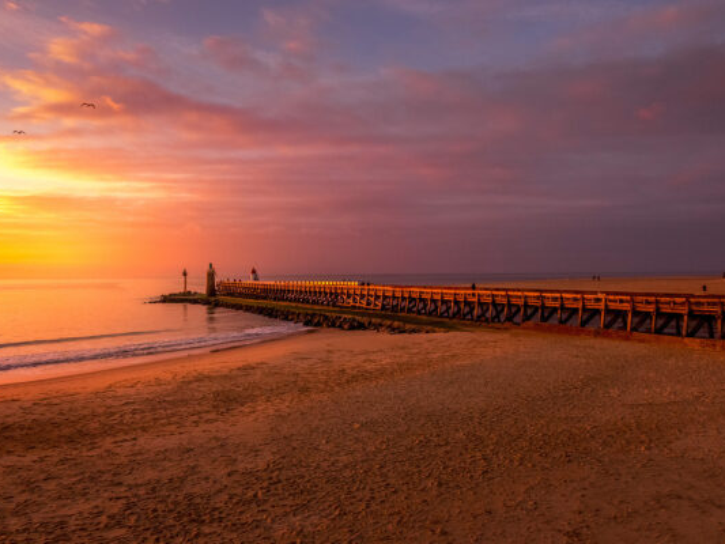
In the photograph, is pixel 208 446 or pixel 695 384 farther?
pixel 695 384

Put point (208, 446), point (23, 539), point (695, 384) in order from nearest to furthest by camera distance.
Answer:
point (23, 539) < point (208, 446) < point (695, 384)

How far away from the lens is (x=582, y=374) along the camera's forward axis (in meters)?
16.3

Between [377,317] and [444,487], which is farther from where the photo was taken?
[377,317]

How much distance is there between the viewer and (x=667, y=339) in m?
22.7

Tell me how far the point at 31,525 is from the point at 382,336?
76.9 feet

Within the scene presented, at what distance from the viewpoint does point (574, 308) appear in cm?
2812

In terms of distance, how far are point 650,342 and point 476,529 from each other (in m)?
20.3

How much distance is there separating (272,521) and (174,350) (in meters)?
22.7

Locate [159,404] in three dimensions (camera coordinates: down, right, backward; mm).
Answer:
(3712, -5661, -13589)

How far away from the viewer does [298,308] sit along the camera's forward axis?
52.5m

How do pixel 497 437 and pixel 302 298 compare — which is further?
pixel 302 298

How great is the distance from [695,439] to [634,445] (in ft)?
4.37

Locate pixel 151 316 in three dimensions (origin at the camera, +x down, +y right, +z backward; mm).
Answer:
(4849, -22940, -52914)

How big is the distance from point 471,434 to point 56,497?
760cm

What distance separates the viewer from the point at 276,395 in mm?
14426

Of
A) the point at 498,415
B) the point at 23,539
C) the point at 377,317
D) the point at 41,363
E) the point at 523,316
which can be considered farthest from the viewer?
the point at 377,317

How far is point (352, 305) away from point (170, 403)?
120ft

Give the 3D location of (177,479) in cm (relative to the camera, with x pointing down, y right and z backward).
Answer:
(351, -312, -822)

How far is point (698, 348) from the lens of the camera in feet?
68.6

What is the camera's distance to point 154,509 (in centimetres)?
712

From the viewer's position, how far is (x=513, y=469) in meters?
8.45

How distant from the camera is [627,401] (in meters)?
12.8
